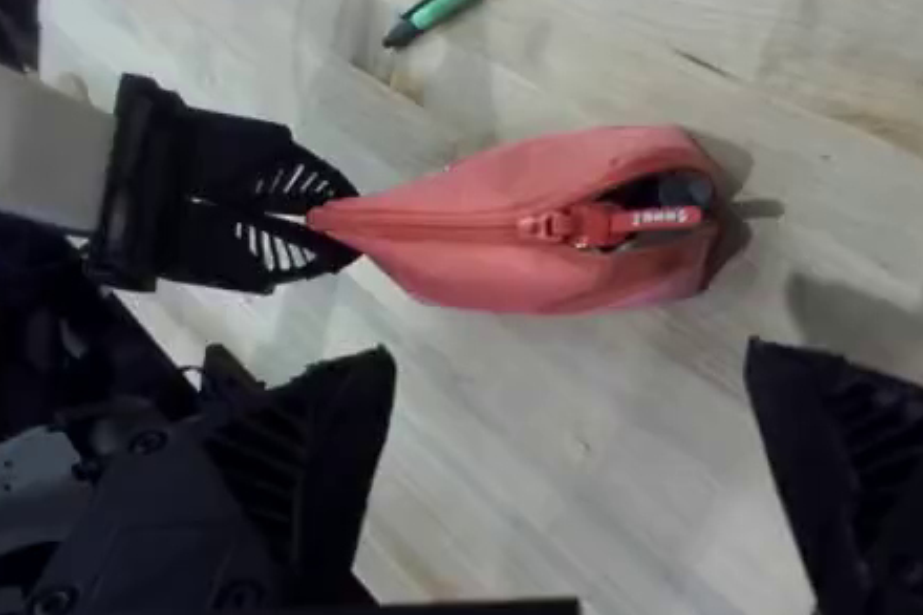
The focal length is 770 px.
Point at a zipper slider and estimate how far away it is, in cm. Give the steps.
Location: (596, 223)
Edge pixels: (519, 225), (697, 225)
Size in pixels = 697 − 519 = 178 px
Physical size ≈ 7.5 cm
Distance = focal length × physical size / size in pixels = 770 × 7.5 / 178 = 32.4 cm
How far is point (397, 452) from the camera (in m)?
0.540
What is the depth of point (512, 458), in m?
0.468
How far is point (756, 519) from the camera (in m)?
0.368
